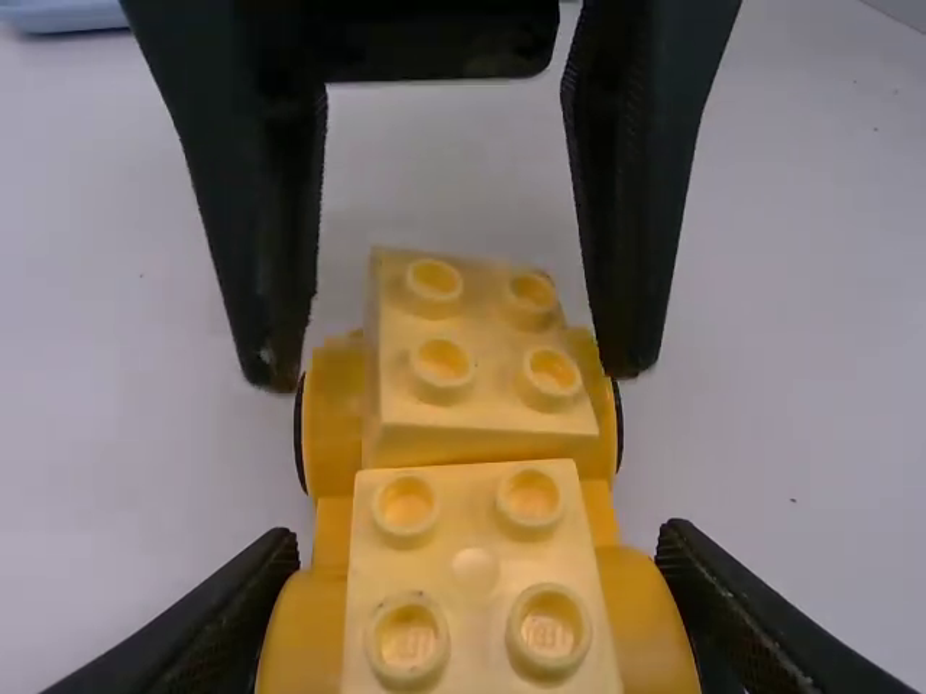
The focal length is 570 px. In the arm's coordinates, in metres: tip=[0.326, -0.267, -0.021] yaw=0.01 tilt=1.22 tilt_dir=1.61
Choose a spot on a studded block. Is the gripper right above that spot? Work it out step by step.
Studded block: at (476, 568)
Where the gripper would land: (478, 557)
Offset right in the image ≈ 0.002 m
Offset up in the image ≈ -0.011 m
Image right, in the arm's axes = (cos(yaw), sin(yaw)) = (cos(0.01), sin(0.01)) = (1.000, 0.010)
Image up, in the arm's axes = (-sin(yaw), cos(yaw)) = (-0.010, 1.000)
Move = offset right × image right + offset up × image up = 0.002 × (1.000, 0.010) + (-0.011) × (-0.010, 1.000) = (0.002, -0.011) m
Goal = tip + move = (0.326, -0.267) + (0.002, -0.011) = (0.328, -0.278) m
Length of the move = √(0.002² + (-0.011)²) = 0.011 m
Lined up (within 0.02 m)? 0.011 < 0.02, so yes
